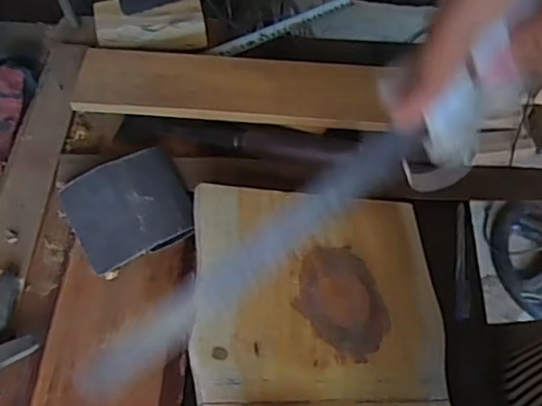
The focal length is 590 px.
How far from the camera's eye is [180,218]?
570 millimetres

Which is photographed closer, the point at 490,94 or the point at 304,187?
the point at 490,94

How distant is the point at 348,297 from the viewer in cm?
52.8

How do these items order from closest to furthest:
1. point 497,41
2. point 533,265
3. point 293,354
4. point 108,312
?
point 497,41
point 293,354
point 108,312
point 533,265

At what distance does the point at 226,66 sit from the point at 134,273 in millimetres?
256

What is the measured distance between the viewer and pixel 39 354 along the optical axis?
51.4cm

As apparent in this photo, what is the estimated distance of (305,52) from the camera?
770 millimetres

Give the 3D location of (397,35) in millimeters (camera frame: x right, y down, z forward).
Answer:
(366, -487, 1741)

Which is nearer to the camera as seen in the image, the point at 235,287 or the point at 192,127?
the point at 235,287

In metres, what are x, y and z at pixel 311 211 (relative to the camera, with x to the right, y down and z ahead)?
(0.038, 0.008, 0.563)

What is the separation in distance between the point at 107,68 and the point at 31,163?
0.438 feet

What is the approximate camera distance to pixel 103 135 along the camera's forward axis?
64.0cm

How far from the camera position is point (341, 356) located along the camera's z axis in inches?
19.55

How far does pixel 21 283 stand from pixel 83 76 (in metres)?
0.237

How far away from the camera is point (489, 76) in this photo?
22.3 cm

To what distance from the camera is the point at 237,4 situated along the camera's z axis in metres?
1.456

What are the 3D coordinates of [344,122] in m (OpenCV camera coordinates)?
(0.077, -0.085, 0.628)

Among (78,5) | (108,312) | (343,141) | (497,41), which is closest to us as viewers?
(497,41)

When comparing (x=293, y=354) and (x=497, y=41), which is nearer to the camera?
(x=497, y=41)

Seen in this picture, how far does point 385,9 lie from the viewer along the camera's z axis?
1705 mm

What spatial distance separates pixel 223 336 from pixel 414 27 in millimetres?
1461

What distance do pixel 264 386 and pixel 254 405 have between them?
0.059 ft

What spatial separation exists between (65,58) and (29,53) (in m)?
0.075
